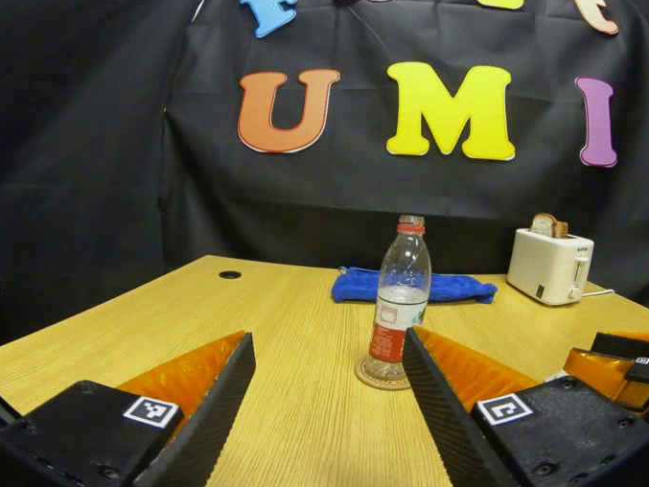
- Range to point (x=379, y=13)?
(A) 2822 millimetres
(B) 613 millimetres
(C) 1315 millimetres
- B
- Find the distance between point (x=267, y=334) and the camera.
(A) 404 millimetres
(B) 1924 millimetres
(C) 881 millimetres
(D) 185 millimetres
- A
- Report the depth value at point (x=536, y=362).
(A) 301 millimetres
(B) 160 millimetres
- A
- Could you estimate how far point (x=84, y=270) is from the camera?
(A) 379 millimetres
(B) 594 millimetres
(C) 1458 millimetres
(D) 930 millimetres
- B
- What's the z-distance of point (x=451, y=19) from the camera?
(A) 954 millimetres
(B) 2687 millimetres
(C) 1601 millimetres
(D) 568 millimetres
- D
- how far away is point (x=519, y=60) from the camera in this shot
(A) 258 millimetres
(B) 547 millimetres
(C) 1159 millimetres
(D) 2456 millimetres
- B
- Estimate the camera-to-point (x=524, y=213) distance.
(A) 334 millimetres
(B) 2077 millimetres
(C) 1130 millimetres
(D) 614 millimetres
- D
